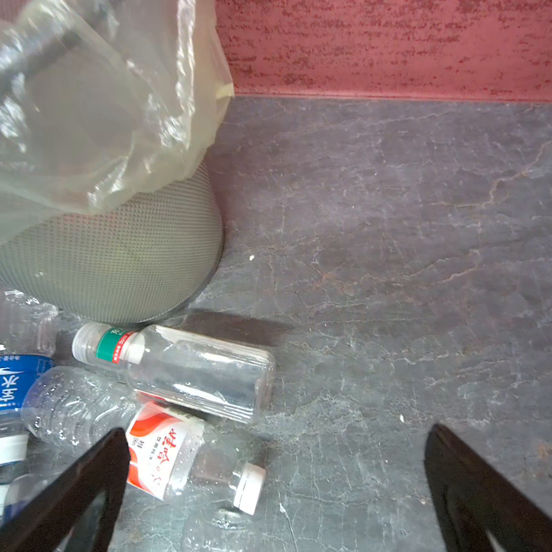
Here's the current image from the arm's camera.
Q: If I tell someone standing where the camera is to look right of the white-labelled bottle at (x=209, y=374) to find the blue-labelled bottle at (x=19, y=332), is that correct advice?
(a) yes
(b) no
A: b
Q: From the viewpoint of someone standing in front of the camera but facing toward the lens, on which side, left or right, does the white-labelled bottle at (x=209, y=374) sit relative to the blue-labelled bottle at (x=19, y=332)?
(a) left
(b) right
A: a
